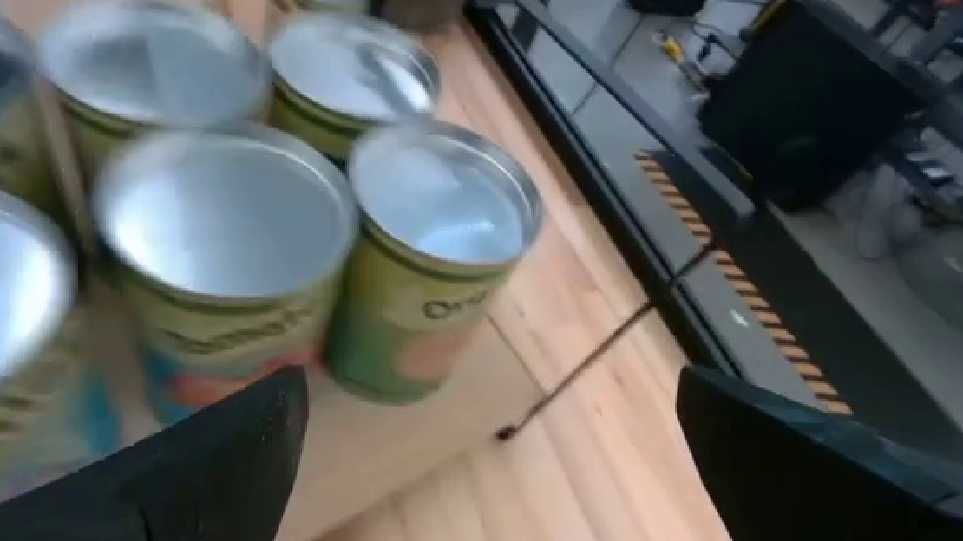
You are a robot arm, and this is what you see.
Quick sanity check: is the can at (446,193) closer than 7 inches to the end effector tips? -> yes
